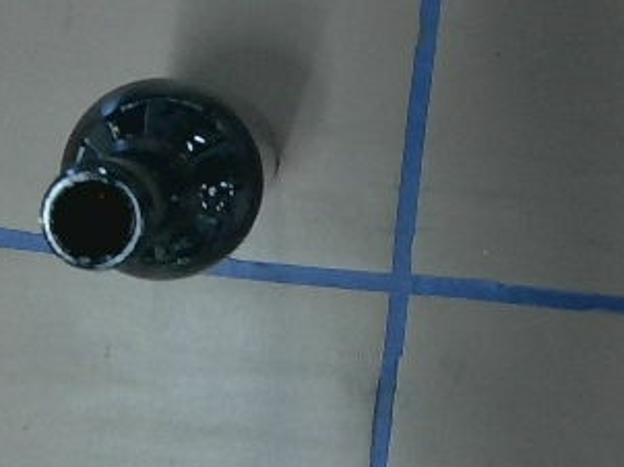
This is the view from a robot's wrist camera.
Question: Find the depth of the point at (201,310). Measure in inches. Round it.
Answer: Maybe 20 in.

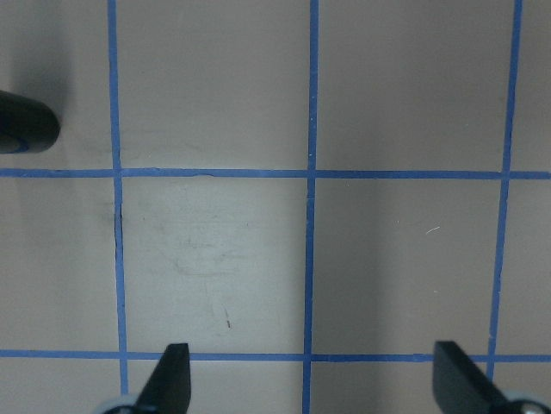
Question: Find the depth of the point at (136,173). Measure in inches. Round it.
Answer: Maybe 19 in.

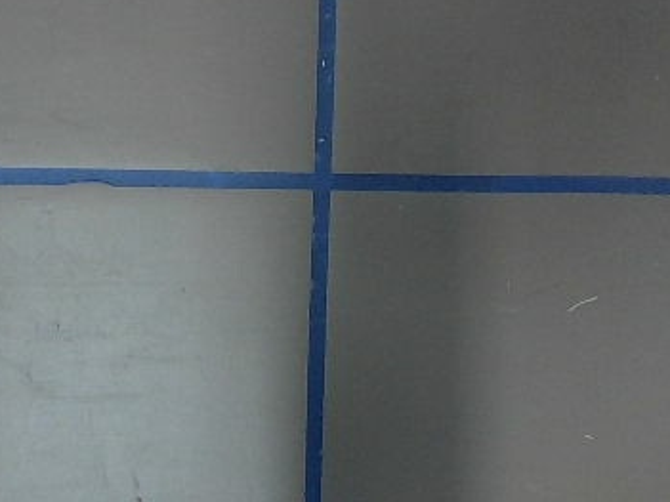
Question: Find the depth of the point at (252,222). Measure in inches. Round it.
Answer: Maybe 20 in.

